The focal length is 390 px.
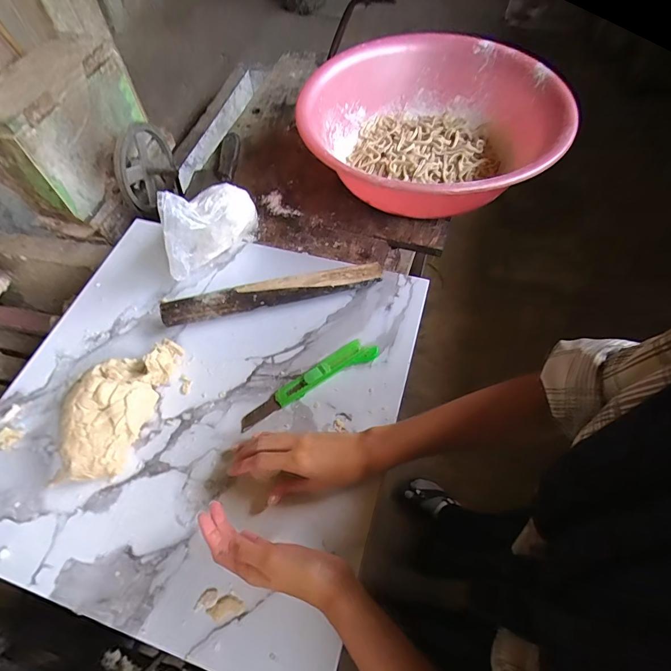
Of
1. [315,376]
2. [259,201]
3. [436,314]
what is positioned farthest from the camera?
[436,314]

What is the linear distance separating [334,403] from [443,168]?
0.449 meters

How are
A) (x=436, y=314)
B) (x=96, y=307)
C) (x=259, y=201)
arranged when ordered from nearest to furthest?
(x=96, y=307) → (x=259, y=201) → (x=436, y=314)

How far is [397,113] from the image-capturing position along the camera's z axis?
754 mm

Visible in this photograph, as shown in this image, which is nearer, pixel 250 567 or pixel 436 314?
pixel 250 567

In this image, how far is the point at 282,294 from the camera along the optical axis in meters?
0.526

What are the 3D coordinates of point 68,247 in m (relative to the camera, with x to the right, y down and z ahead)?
(-0.638, -0.210, 0.927)

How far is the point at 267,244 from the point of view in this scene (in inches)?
24.11

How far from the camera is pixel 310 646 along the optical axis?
14.57 inches

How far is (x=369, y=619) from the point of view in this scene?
29.9 centimetres

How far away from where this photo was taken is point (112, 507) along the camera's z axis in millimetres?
432

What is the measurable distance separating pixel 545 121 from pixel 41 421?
2.822 ft

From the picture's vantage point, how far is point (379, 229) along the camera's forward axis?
62.6cm

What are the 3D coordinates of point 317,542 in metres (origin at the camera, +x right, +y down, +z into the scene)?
(-0.019, 0.214, 0.400)

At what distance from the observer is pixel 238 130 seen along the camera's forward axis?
776mm

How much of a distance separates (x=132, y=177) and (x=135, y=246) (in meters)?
0.400

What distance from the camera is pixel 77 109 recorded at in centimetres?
82.9

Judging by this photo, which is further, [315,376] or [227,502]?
[315,376]

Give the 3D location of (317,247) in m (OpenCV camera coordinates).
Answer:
(-0.028, -0.139, 0.616)

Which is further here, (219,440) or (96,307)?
(96,307)

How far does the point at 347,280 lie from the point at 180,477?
1.055 ft

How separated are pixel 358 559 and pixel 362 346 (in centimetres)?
24.3

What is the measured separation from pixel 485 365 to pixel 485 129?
46.88 inches
